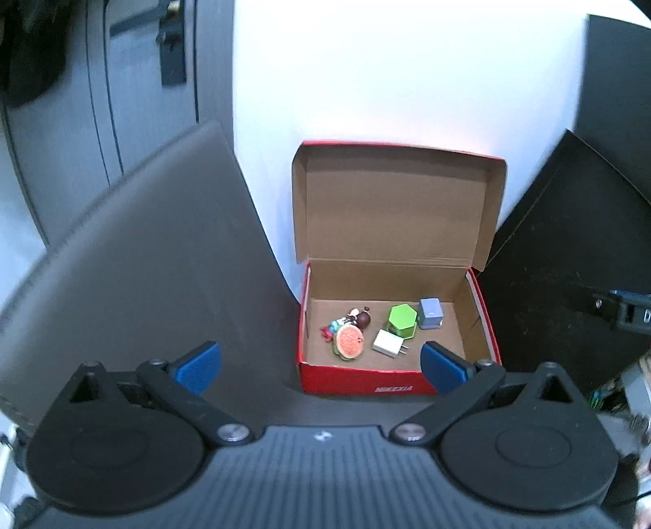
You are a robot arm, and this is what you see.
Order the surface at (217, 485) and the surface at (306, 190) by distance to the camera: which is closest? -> the surface at (217, 485)
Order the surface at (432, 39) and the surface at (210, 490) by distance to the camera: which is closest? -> the surface at (210, 490)
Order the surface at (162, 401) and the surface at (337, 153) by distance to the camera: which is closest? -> the surface at (162, 401)
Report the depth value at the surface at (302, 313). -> 475 millimetres
